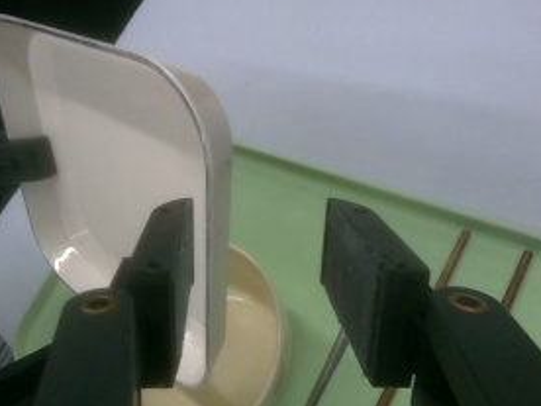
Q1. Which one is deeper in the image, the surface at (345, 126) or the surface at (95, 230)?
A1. The surface at (345, 126).

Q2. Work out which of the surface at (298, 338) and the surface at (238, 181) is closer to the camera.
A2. The surface at (298, 338).

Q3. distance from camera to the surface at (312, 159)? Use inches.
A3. Around 13.8 in.

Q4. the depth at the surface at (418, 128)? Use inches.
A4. Around 12.8 in.

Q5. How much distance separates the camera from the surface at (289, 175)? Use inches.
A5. Around 13.7 in.

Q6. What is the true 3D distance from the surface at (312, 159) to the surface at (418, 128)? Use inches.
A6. Around 3.2 in.

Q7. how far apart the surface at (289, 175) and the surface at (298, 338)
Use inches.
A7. Around 5.1 in.

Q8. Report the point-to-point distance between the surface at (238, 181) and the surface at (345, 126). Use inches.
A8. Around 3.9 in.

